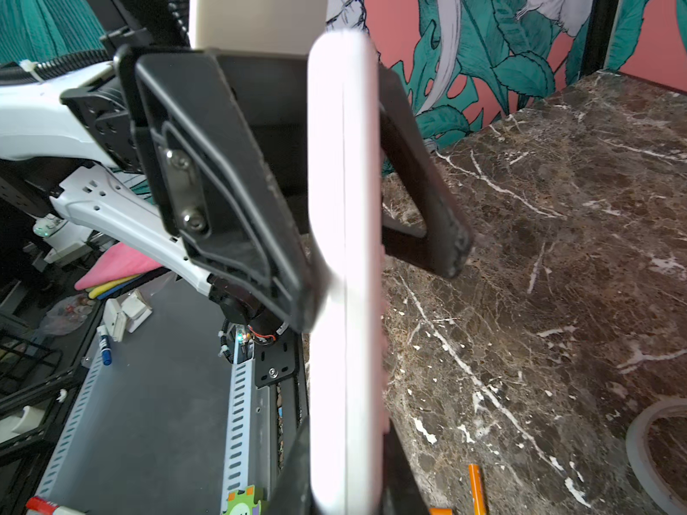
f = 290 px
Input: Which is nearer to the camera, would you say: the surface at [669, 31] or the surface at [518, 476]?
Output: The surface at [518, 476]
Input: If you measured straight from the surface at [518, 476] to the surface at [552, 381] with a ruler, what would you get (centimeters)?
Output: 9.8 centimetres
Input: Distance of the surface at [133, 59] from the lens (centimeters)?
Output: 8.8 centimetres
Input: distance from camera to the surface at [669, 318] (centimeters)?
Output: 30.0 centimetres
